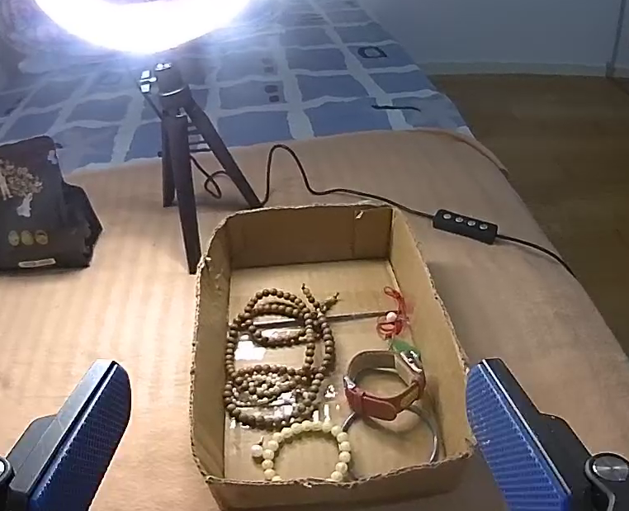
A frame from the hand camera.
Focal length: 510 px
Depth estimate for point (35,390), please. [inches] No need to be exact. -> around 15 inches
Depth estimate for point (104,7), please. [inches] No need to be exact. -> around 15 inches
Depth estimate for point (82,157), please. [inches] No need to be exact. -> around 28 inches
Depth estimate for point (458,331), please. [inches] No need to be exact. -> around 17 inches
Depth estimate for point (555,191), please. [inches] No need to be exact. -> around 47 inches
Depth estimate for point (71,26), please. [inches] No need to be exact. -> around 16 inches
